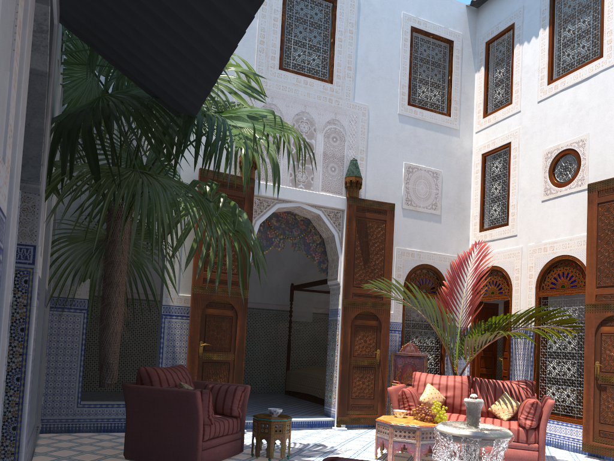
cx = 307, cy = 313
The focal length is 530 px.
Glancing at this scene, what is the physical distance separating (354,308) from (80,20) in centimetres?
378

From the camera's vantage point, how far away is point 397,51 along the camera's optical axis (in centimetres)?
618

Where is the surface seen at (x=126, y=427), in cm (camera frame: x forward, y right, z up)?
(373, -128, -80)

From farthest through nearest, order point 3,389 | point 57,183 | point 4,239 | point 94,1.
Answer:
point 57,183, point 94,1, point 3,389, point 4,239

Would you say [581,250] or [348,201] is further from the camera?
[348,201]

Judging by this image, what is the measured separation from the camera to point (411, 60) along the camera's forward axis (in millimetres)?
6256

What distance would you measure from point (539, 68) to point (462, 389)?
144 inches

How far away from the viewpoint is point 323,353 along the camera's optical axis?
28.6 ft

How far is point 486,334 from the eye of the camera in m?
4.63

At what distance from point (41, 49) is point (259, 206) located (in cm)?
312

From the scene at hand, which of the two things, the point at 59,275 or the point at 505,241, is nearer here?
the point at 59,275

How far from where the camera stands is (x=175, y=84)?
2717 millimetres

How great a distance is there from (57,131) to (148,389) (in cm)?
171

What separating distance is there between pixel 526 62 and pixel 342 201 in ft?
8.57

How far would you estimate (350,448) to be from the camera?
4595mm

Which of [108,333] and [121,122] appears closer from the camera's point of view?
[108,333]

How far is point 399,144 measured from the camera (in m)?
6.15

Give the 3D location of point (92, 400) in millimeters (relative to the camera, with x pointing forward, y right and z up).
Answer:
(6322, -2588, -1040)

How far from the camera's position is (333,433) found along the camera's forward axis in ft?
17.7

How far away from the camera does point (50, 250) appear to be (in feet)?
12.6

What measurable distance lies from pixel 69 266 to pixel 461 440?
356 cm

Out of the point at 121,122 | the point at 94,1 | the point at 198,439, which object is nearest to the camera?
the point at 94,1

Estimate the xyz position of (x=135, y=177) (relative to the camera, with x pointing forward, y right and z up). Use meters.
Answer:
(2.83, -0.92, 0.73)
